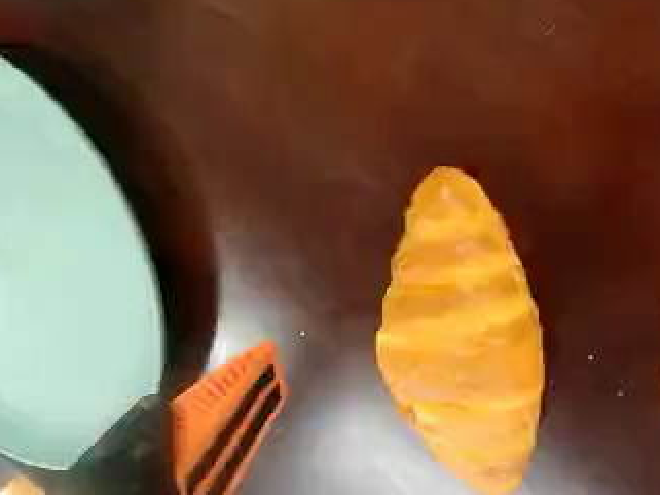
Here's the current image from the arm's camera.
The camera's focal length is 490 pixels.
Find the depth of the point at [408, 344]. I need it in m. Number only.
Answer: 0.180
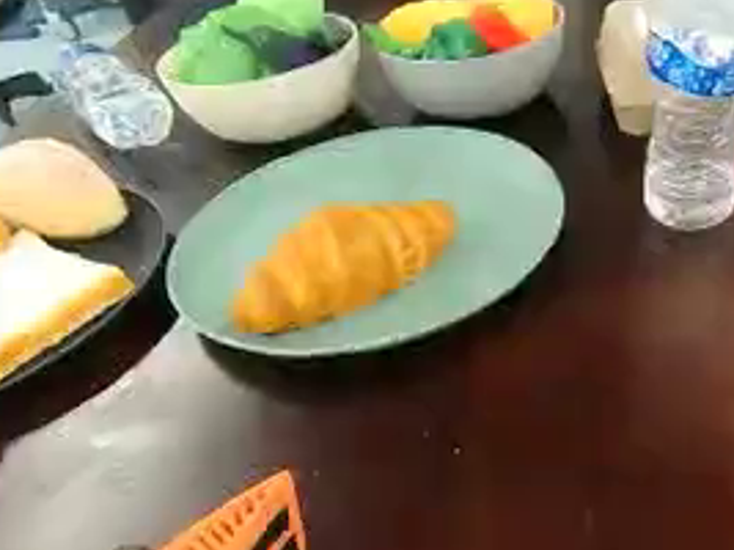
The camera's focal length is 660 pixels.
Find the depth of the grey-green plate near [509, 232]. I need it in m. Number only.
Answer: 0.419
